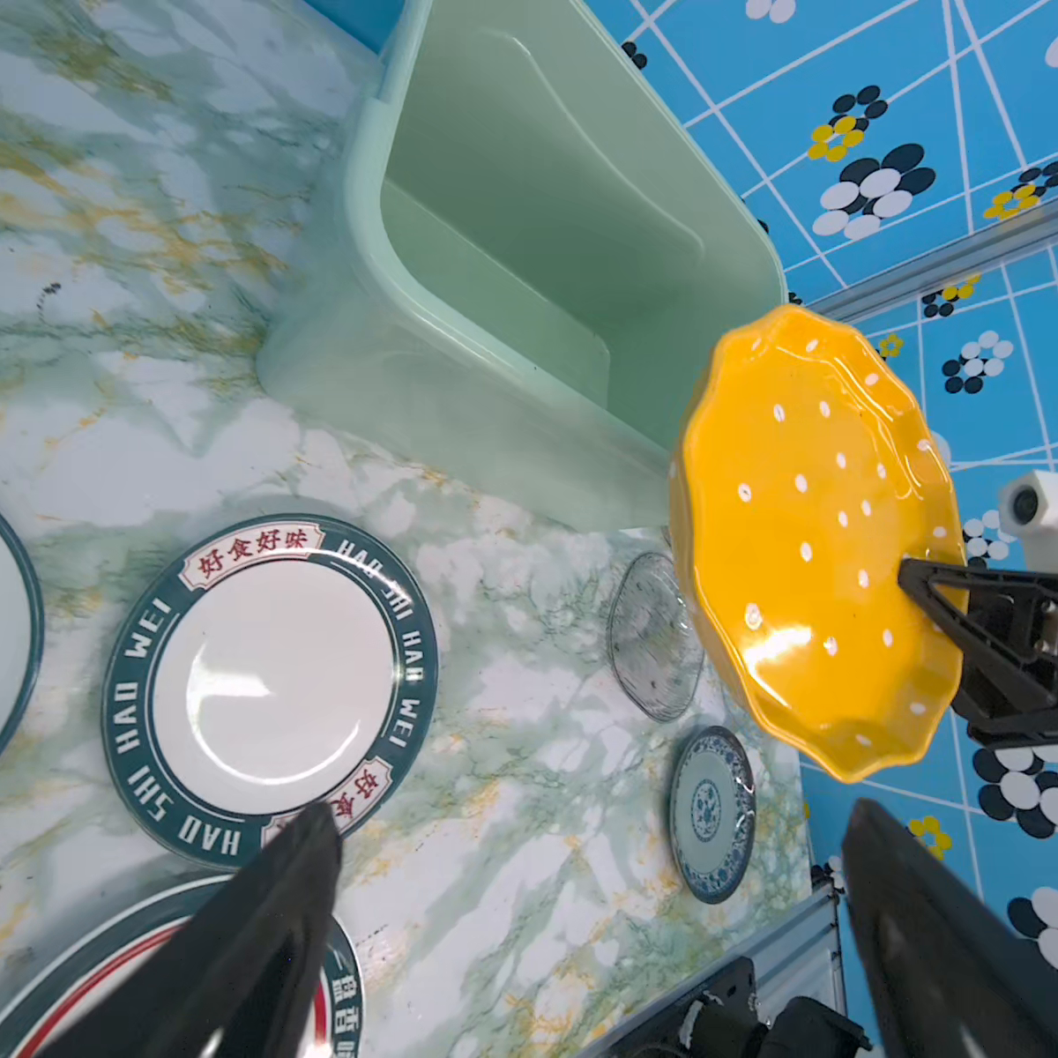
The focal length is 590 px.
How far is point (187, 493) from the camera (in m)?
0.336
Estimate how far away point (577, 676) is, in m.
0.538
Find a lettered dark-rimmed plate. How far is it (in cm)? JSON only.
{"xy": [272, 655], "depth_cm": 35.4}
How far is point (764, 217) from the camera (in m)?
0.740
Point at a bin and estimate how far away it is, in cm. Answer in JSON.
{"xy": [537, 266], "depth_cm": 55.6}
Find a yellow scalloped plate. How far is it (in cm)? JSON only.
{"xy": [808, 472], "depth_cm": 29.2}
